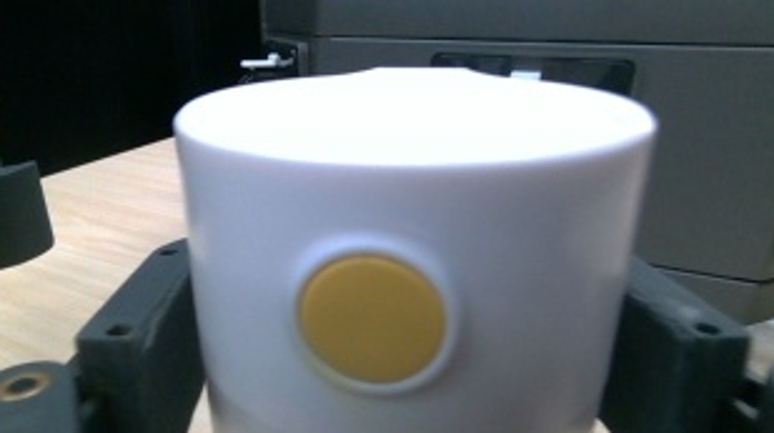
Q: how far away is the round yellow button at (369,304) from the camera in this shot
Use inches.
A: 2.2 inches
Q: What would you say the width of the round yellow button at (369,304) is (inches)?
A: 0.6 inches
